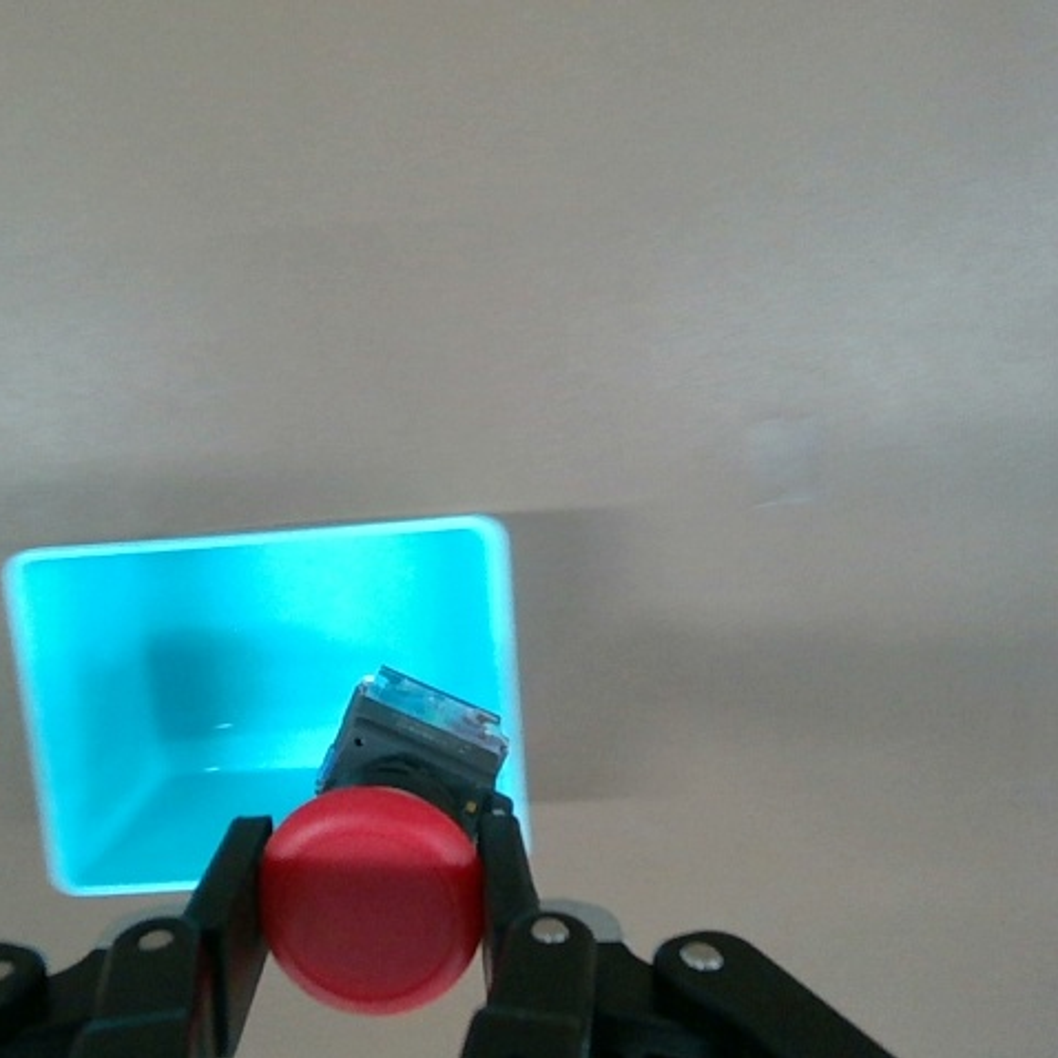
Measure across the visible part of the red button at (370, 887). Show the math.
Physical size ≈ 4.0 cm
Edges: (370, 786), (370, 1012)
Apparent size = 1012 - 786 = 226 px
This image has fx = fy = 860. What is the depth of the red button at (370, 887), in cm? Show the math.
Depth = focal length × physical size / apparent size = 860 × 4.0 / 226 = 15.2 cm
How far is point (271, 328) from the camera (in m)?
0.305
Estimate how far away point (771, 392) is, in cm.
30.2
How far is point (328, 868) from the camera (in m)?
0.148
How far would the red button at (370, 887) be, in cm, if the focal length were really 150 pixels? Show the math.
Depth = focal length × physical size / apparent size = 150 × 4.0 / 226 = 2.7 cm
